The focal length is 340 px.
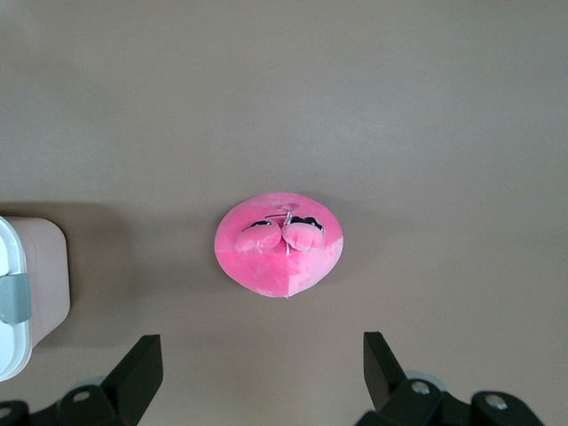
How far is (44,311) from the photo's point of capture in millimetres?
510

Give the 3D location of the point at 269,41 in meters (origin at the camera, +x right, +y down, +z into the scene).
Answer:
(-0.027, -0.276, 0.545)

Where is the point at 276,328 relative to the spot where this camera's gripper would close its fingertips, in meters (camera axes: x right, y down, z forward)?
(-0.006, 0.144, 0.447)

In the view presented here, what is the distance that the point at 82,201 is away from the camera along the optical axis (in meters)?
0.58

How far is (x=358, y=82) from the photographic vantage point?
0.55 m

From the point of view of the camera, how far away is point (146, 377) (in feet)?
0.46

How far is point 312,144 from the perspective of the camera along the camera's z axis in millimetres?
565

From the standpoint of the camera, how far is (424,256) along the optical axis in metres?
0.59

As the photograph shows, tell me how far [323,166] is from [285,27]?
0.23 m

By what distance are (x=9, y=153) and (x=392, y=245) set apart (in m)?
0.67

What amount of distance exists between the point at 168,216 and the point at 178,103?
0.19m

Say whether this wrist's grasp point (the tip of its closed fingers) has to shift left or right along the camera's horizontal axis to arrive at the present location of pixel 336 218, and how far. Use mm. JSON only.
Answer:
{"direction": "right", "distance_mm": 96}

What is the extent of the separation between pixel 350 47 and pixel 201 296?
0.49m

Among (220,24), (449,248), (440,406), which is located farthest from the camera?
(449,248)

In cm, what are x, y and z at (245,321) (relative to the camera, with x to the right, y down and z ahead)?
(-7.2, 19.1, 60.9)

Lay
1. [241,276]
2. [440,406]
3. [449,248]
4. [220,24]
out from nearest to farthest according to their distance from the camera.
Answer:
[440,406] → [241,276] → [220,24] → [449,248]

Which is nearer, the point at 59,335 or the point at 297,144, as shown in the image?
the point at 297,144

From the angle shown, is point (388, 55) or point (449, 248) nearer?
point (388, 55)

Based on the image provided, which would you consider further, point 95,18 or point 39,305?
point 95,18

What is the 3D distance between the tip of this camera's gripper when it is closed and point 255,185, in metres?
0.43

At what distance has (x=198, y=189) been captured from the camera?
22.77 inches

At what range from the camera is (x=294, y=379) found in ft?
2.04

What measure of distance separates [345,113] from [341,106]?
0.040ft

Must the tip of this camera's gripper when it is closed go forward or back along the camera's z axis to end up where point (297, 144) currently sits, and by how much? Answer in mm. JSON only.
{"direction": "forward", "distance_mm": 402}

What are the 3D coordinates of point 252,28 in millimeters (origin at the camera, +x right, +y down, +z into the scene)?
(-53, -295, 542)

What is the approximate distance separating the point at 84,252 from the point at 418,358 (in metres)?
0.62

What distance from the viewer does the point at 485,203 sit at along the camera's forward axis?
0.57m
